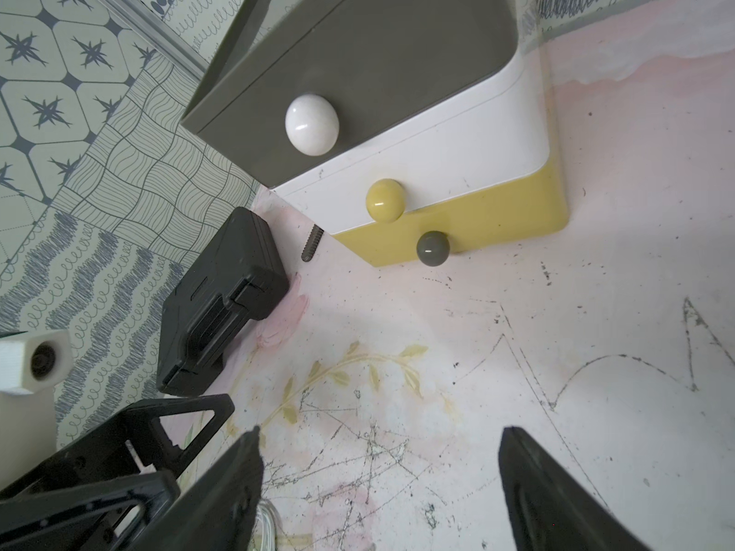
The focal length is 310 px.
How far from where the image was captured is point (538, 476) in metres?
0.073

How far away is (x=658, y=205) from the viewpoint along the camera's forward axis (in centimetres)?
20.4

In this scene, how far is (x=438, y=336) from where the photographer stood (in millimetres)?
272

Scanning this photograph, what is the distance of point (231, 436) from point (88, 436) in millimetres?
209

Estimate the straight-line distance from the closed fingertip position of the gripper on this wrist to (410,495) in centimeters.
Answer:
18.0

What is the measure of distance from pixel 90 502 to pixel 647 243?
13.50 inches

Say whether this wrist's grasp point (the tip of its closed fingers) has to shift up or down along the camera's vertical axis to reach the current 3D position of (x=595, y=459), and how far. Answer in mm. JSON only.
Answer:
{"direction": "down", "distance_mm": 52}

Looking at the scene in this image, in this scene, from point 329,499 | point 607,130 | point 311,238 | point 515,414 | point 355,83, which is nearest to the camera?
point 355,83

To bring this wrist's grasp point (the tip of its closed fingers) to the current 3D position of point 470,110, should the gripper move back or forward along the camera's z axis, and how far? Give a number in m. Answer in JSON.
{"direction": "forward", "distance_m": 0.062}

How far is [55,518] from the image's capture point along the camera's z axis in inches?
5.74

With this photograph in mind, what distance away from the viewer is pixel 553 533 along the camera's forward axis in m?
0.069

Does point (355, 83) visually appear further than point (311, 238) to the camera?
No

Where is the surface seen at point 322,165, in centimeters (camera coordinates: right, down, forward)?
(-3.1, -7.1, 21.4)

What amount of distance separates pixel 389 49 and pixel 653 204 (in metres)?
0.206

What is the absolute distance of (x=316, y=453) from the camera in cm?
30.9

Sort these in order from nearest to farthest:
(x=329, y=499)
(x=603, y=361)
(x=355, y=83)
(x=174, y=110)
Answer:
1. (x=355, y=83)
2. (x=603, y=361)
3. (x=329, y=499)
4. (x=174, y=110)

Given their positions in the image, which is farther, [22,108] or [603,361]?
[22,108]

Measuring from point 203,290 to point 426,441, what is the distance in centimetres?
38.5

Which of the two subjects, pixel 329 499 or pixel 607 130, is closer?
pixel 607 130

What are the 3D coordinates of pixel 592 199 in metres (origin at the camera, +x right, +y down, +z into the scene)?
(0.176, -0.055, 0.232)

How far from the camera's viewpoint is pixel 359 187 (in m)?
0.227

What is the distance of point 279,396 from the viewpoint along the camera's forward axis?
37.5 centimetres

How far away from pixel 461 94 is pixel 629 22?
10.28 inches

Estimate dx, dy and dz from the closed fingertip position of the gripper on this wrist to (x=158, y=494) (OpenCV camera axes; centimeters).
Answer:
(-10.7, 5.2, 6.3)

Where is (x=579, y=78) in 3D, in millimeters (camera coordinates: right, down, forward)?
(200, -174, 280)

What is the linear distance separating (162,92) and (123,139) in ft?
0.368

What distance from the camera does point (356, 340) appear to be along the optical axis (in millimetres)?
332
